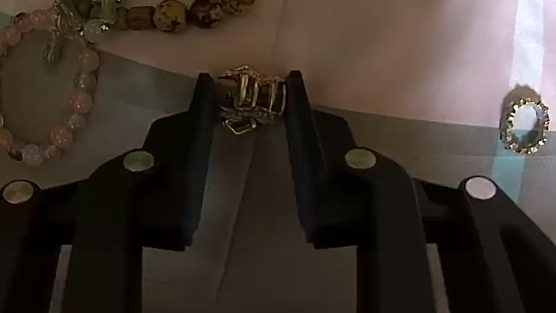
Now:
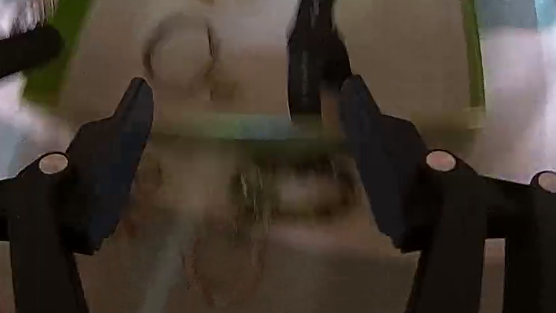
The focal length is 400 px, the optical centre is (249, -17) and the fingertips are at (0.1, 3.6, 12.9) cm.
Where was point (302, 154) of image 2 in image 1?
out of view
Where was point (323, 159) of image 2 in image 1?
out of view
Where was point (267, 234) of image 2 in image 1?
[104, 39]
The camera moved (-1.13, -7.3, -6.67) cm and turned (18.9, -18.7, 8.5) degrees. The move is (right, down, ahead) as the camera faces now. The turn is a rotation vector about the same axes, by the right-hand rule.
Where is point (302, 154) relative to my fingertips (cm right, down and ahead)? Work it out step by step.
Same point in image 1: out of view, so can't triangulate
Estimated depth ≈ 19.6 cm
Right of the camera ≈ 2.8 cm
Down from the camera ≈ 9.0 cm
From the fingertips = (right, down, depth) - fingertips = (2.8, 9.0, 19.6) - (0.1, 3.6, 12.9) = (2.7, 5.4, 6.7) cm
Between the fingers? no
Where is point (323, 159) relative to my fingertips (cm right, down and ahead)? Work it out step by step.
Same point in image 1: out of view, so can't triangulate
Estimated depth ≈ 20.3 cm
Right of the camera ≈ 4.1 cm
Down from the camera ≈ 9.7 cm
From the fingertips = (right, down, depth) - fingertips = (4.1, 9.7, 20.3) - (0.1, 3.6, 12.9) = (4.0, 6.1, 7.4) cm
Between the fingers? no
